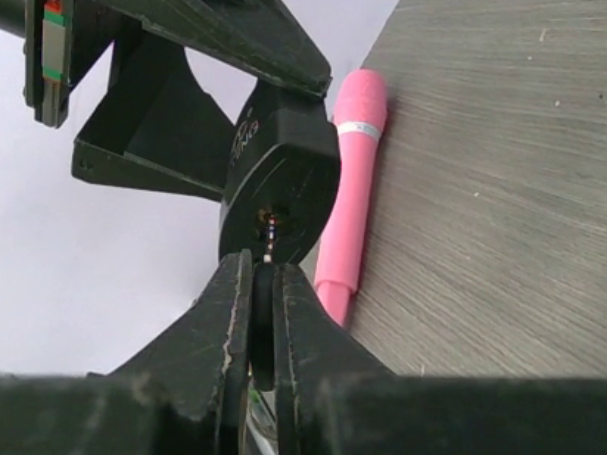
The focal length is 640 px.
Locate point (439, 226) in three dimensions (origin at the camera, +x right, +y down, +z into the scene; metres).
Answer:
(0.091, -0.001, 0.431)

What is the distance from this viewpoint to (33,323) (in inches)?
27.08

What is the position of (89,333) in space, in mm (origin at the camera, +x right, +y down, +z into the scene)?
(-243, 120, 713)

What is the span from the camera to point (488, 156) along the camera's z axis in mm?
422

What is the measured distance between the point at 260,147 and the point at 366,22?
0.578 metres

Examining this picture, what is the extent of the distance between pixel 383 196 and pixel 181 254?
302 mm

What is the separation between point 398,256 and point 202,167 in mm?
247

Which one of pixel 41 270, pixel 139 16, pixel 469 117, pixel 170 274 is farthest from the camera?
pixel 170 274

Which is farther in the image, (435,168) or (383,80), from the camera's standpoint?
(383,80)

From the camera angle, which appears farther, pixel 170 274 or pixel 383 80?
pixel 170 274

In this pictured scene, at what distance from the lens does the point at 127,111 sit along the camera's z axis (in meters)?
0.241

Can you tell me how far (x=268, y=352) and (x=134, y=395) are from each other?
7.6 centimetres

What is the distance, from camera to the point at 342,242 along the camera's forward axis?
0.478 meters

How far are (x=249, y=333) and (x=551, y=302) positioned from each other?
10.34 inches

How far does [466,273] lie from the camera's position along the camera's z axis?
390mm

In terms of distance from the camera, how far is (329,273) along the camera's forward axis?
46.7 cm

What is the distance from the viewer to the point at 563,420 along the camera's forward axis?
0.112 feet

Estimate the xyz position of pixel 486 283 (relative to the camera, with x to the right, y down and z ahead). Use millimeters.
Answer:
(105, 32, 372)

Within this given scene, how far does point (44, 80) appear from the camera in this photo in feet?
0.712

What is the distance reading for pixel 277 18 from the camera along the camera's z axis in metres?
0.200

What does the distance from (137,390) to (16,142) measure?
0.661 metres

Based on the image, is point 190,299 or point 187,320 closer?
point 187,320

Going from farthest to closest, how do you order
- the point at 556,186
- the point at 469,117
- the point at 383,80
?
the point at 383,80 → the point at 469,117 → the point at 556,186
